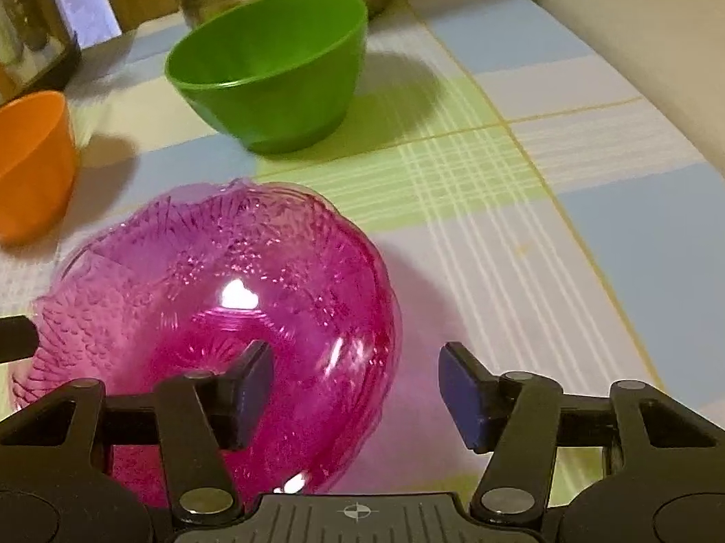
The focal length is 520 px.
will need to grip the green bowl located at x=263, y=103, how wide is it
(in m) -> Around 0.12 m
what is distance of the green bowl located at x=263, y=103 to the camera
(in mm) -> Around 307 mm
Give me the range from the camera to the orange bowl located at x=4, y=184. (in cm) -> Around 31 cm
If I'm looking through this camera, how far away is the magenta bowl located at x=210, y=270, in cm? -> Around 27 cm
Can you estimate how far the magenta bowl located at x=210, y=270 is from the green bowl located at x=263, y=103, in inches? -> Around 4 in
